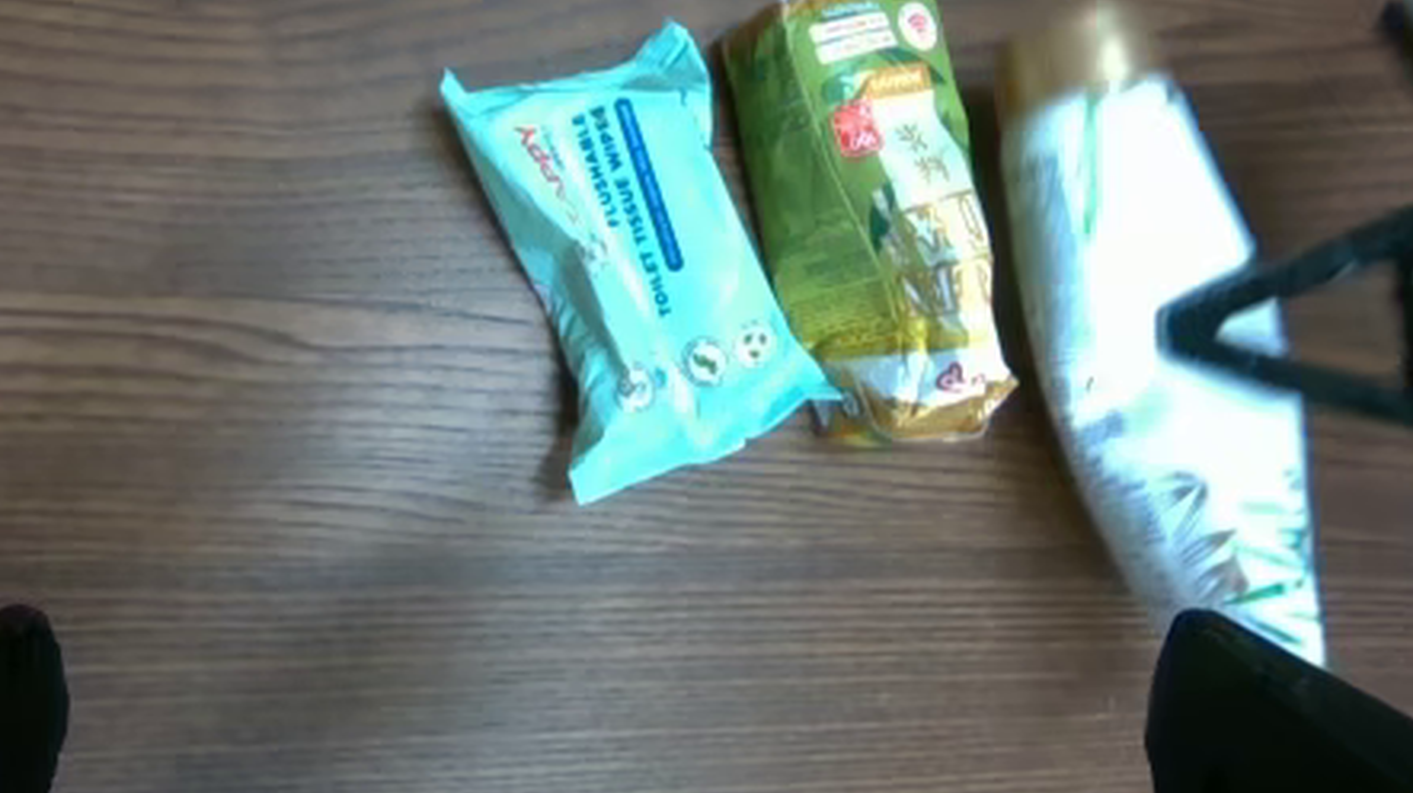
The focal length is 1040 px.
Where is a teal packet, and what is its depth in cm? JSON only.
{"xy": [589, 142], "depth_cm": 28.6}
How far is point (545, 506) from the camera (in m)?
0.303
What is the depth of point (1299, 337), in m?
0.377
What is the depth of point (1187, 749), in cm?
8.7
